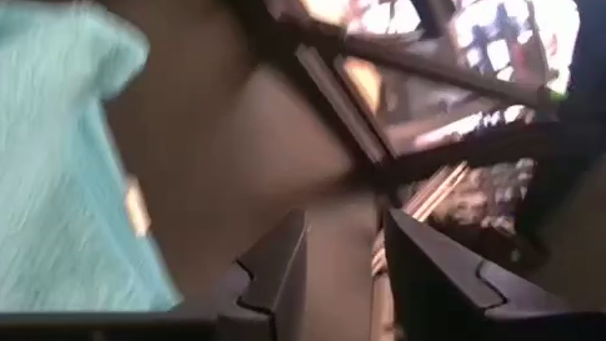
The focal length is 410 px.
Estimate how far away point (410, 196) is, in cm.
47.1
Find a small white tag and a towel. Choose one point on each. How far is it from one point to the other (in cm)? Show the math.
Small white tag: pixel (134, 200), depth ≈ 20.0 cm
Towel: pixel (25, 244), depth ≈ 14.5 cm
Gap across the image ≈ 1.9 cm
Depth gap = 20.0 - 14.5 = 5.5 cm
Distance = √(gap across the image² + depth gap²) = √(1.9² + 5.5²) = 5.8 cm
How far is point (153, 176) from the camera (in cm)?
21.5
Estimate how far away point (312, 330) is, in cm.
30.5
